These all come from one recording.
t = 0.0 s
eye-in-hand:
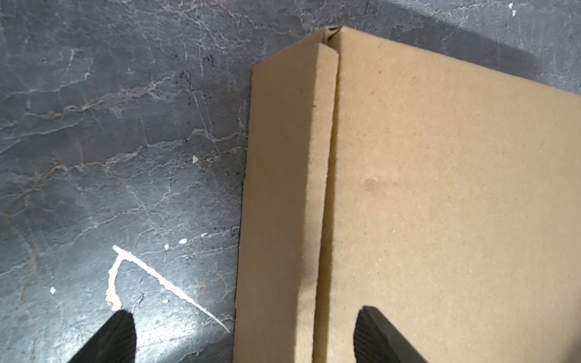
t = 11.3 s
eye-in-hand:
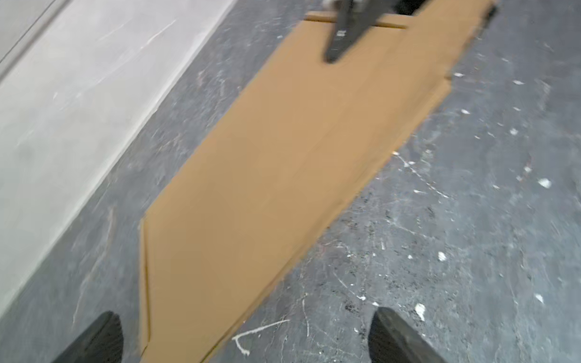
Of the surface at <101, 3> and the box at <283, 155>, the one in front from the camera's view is the box at <283, 155>.
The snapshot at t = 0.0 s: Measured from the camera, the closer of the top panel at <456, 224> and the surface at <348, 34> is the surface at <348, 34>.
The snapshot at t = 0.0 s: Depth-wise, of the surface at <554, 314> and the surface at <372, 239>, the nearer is the surface at <372, 239>.
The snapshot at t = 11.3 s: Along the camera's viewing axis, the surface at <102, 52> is 0.491 metres out.
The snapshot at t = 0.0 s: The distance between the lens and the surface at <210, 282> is 0.150 metres.
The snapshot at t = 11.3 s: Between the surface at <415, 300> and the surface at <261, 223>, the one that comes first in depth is the surface at <261, 223>.
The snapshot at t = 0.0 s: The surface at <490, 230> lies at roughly 0.180 metres from the camera.
